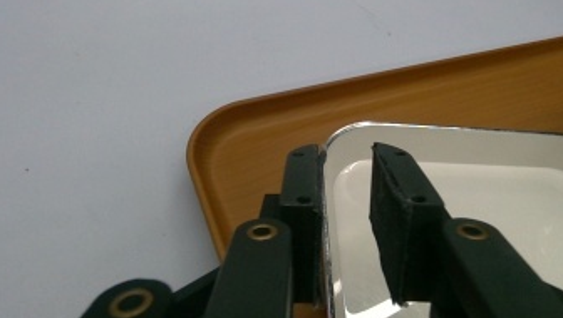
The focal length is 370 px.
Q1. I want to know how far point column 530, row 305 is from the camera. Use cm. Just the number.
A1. 4.9

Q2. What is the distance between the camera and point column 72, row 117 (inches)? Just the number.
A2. 7.4

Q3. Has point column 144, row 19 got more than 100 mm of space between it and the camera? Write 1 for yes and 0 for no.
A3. 1

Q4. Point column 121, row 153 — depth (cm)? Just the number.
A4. 17.3

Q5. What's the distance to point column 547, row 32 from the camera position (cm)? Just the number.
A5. 29.0

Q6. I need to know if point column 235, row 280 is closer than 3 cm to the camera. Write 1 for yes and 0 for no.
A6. 0

